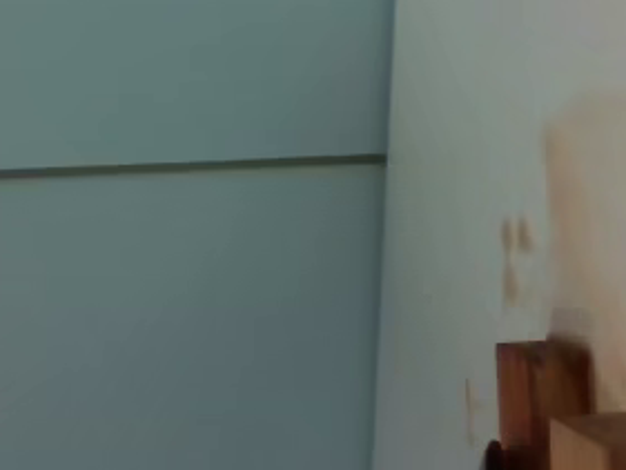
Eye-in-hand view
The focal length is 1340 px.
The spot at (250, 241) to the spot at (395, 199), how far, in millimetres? Straight line: 66 millimetres.
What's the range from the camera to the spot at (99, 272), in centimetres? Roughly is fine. Estimated at 58 centimetres.
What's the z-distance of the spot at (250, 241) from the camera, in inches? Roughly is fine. Its depth is about 23 inches.
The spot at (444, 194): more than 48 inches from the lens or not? no
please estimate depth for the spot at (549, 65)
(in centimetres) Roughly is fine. About 38 centimetres.
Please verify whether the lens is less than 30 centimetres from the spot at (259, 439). no
